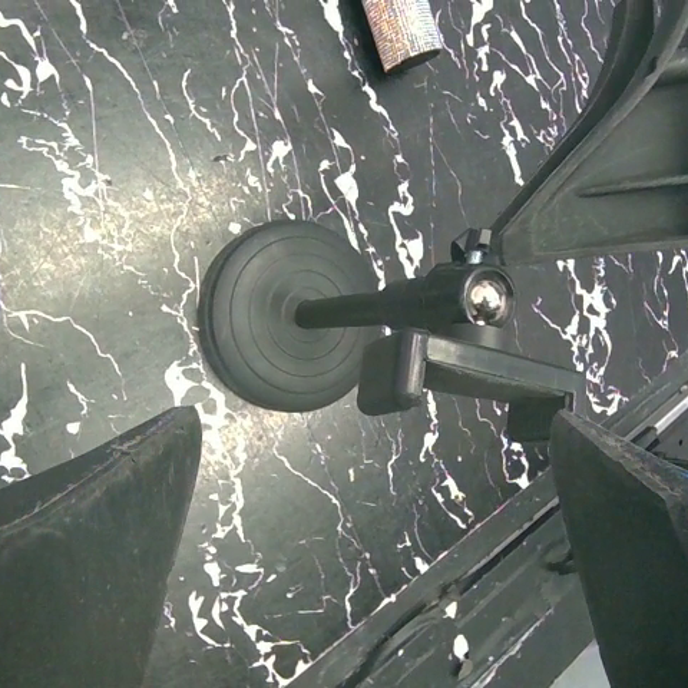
[INFO] finger-to-glittery microphone @ (400,56) gap (centimetres): 30.3
